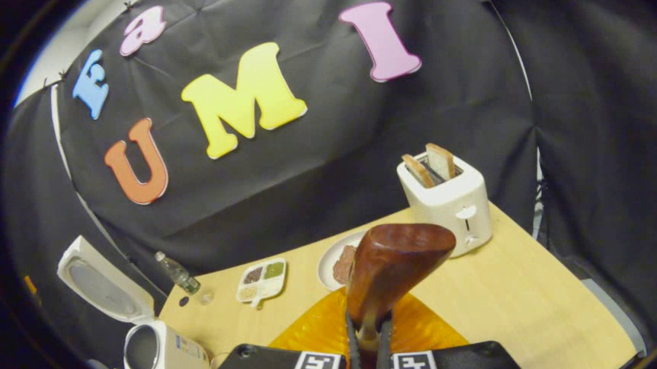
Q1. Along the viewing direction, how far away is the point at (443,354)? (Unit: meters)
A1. about 0.057 meters

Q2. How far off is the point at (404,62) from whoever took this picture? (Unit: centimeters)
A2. about 63.3 centimeters

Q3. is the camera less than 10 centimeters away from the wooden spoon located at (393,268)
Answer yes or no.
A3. yes

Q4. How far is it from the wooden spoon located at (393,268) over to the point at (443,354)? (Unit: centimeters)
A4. about 4.2 centimeters

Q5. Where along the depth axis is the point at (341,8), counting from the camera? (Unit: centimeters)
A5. about 57.6 centimeters

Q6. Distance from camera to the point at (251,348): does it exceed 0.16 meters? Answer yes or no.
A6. no

